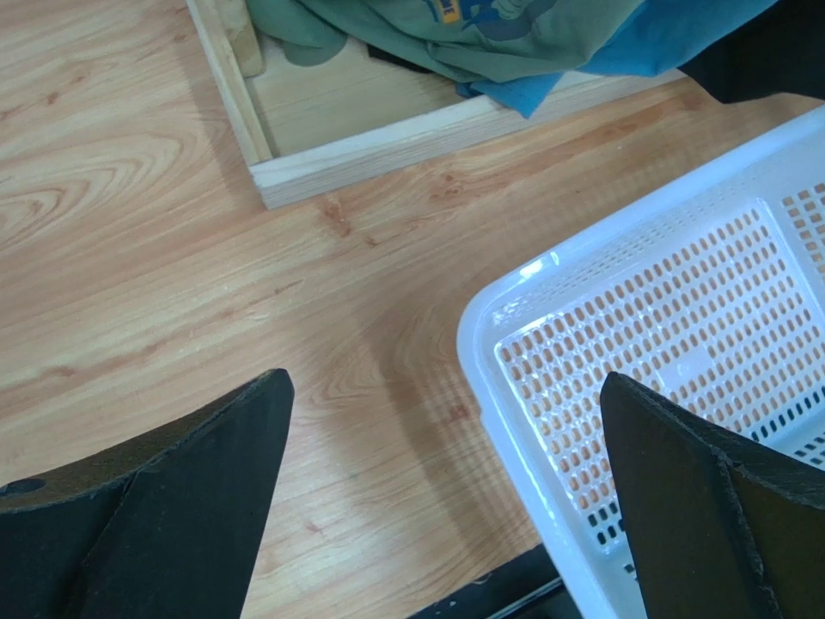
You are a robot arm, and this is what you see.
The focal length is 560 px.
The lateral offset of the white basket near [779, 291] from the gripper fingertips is 27.5 centimetres right.
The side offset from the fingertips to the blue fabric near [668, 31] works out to 14.1 centimetres right.
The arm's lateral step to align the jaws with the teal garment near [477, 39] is 1.7 centimetres right.
